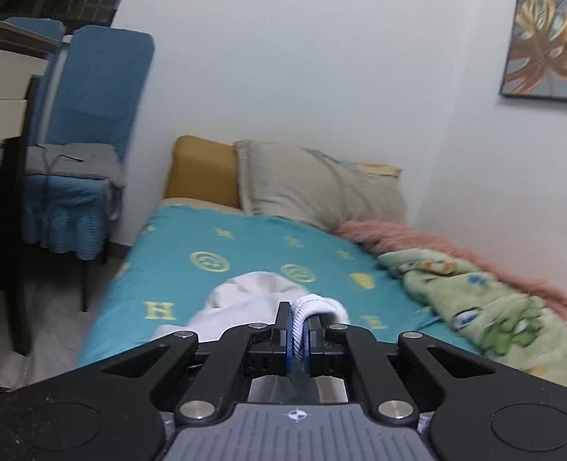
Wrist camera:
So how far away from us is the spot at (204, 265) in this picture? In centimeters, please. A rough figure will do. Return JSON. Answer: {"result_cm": 64}
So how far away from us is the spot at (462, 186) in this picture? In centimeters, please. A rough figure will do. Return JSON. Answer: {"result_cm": 128}
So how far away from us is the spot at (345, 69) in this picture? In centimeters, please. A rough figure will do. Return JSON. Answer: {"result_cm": 125}
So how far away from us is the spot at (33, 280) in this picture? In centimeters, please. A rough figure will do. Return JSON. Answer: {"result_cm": 93}
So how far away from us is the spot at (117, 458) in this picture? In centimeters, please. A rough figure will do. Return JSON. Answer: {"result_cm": 4}
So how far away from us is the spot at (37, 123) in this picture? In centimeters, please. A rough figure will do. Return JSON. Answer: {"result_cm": 99}
